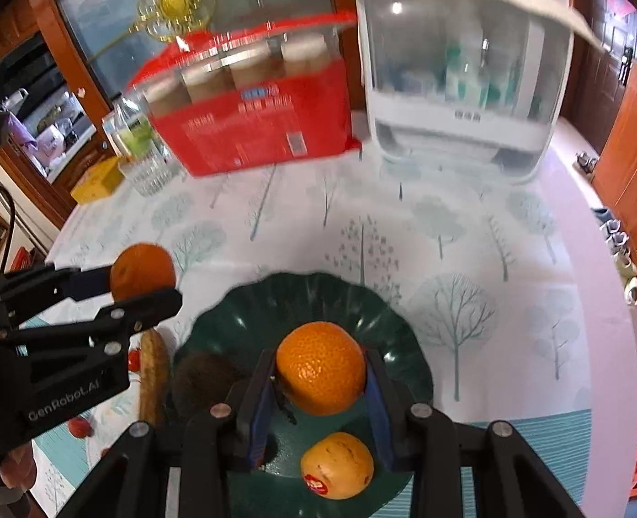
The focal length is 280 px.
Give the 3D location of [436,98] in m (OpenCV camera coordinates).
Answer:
(0.135, -0.189, 0.265)

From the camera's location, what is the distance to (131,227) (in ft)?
1.361

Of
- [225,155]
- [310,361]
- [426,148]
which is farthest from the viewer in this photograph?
[225,155]

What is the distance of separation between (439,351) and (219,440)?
0.218 metres

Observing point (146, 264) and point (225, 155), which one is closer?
point (146, 264)

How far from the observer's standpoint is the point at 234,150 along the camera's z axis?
38.7 cm

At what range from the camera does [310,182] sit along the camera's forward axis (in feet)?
1.253

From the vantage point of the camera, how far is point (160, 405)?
0.213 meters

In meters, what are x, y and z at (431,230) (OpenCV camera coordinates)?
(0.130, -0.035, 0.302)

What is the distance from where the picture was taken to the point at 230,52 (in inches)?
10.61

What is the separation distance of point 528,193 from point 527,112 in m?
0.126

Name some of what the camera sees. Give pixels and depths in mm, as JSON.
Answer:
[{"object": "brown round fruit", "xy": [202, 377], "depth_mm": 194}, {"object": "banana", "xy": [152, 377], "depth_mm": 226}, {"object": "yellow stickered fruit", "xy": [337, 464], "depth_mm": 145}]

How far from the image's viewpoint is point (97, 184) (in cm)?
48.1

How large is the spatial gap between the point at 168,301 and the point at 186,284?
20.1 centimetres

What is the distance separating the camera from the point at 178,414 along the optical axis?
0.644 ft

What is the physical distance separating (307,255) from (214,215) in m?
0.166

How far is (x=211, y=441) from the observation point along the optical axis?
0.059 meters

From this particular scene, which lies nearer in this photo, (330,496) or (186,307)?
(330,496)
